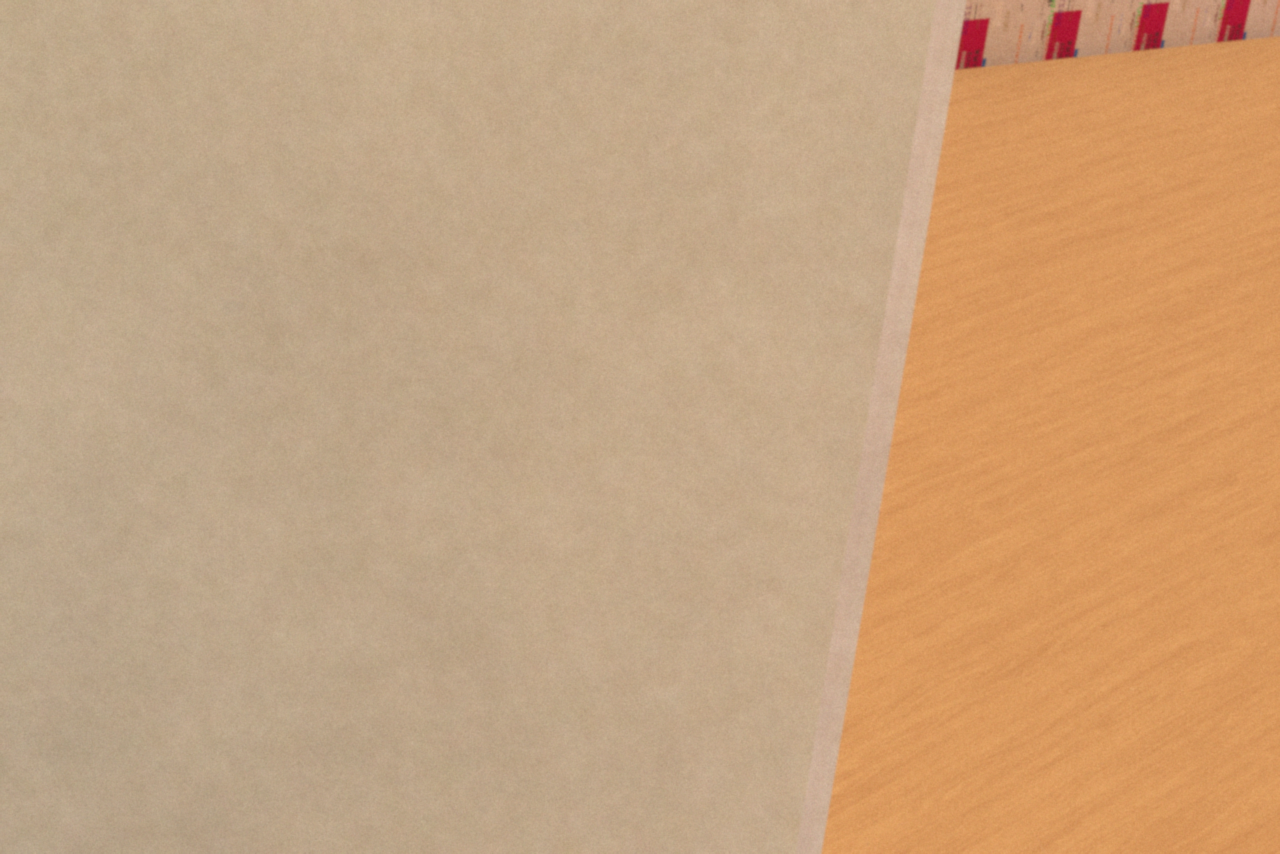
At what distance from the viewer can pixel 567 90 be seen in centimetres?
25.2

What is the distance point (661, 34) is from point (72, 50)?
0.063 m

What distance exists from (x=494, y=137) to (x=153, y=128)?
3.7cm

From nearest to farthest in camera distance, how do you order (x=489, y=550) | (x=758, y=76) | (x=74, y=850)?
1. (x=758, y=76)
2. (x=489, y=550)
3. (x=74, y=850)

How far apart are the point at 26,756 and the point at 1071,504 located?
6.945 ft

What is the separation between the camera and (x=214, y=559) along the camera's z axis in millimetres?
278

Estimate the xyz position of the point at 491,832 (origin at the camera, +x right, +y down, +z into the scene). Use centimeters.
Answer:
(-1.8, 5.0, 29.2)

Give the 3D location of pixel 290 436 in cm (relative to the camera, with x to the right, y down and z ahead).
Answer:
(-4.0, 0.1, 27.0)

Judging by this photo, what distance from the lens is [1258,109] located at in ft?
12.129

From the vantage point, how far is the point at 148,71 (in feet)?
0.829

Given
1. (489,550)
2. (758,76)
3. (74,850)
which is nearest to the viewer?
(758,76)

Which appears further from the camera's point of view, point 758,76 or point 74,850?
point 74,850

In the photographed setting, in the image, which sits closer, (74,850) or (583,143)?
(583,143)

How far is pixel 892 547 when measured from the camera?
7.287 ft

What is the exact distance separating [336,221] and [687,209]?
0.038 metres

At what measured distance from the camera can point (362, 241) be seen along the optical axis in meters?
0.260

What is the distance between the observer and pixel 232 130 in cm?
25.5

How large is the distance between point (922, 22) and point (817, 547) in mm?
63

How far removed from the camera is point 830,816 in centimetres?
180.7

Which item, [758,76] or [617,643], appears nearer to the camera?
[758,76]

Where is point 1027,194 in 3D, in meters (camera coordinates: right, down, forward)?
(0.523, -0.314, 3.200)

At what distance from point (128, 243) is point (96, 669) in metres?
0.055

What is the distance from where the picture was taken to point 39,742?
0.289 meters
